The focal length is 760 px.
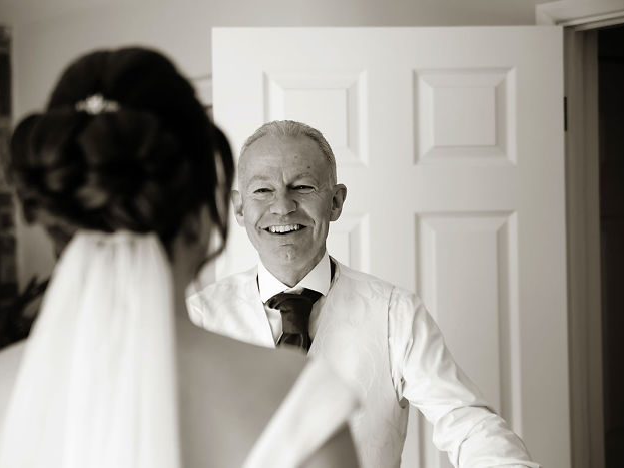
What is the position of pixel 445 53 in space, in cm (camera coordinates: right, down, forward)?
(45, -61, 260)

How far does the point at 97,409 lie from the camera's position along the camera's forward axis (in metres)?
0.94

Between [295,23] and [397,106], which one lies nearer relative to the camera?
[397,106]

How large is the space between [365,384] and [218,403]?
1180mm

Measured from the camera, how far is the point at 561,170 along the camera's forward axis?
2646mm

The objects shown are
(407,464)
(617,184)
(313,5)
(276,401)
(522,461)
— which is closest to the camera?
(276,401)

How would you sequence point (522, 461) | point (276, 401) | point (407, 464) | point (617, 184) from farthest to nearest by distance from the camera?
1. point (617, 184)
2. point (407, 464)
3. point (522, 461)
4. point (276, 401)

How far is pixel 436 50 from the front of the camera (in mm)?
2600

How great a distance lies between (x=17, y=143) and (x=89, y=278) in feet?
0.61

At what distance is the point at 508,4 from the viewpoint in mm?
2869

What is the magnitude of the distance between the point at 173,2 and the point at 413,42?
4.79ft

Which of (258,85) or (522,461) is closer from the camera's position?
(522,461)

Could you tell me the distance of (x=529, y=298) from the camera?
2.66 metres

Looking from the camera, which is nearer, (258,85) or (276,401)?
(276,401)

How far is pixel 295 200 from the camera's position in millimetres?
2080

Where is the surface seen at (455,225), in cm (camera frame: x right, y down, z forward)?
(49, -3, 263)

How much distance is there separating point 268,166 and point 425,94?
0.80 meters

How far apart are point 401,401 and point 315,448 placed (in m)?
1.23

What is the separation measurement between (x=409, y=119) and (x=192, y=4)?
1420 mm

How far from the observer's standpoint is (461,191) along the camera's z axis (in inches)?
103

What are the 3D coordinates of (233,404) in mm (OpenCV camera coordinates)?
(-94, 204, 914)

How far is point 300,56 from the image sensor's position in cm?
259

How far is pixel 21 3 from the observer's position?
397cm
